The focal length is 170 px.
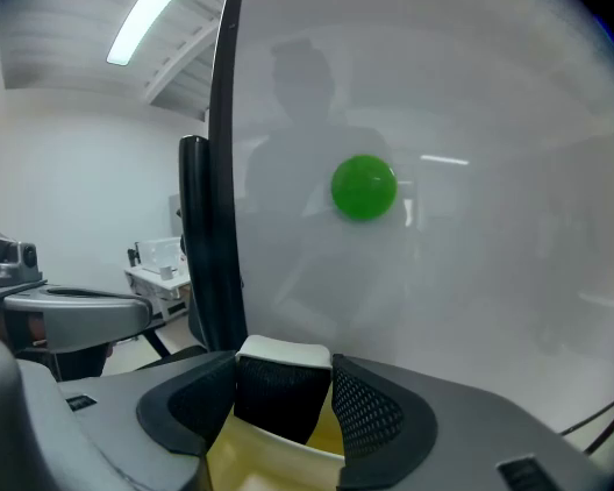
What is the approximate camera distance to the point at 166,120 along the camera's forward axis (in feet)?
5.599

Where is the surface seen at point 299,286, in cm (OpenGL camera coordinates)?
(-0.4, -2.4, -10.1)

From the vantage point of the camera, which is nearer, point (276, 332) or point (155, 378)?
point (155, 378)

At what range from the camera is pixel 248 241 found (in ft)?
0.349

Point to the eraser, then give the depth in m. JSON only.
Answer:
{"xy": [280, 392], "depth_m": 0.076}

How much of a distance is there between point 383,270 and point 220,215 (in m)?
0.101

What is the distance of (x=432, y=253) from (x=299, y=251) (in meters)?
0.069

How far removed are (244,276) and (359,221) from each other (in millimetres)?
78

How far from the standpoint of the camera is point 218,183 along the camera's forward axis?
0.101 m

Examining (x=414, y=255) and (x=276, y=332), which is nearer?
(x=414, y=255)

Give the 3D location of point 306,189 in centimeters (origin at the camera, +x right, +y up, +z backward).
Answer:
(0.0, 3.0, -9.3)

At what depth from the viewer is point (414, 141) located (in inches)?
2.99

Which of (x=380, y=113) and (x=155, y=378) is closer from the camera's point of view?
(x=155, y=378)

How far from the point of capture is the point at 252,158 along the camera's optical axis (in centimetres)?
9.8

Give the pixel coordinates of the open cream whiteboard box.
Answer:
[264, 481]

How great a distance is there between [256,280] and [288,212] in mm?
49

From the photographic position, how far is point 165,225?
1867 mm

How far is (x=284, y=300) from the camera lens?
10.5cm

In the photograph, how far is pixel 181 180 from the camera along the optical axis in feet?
0.323
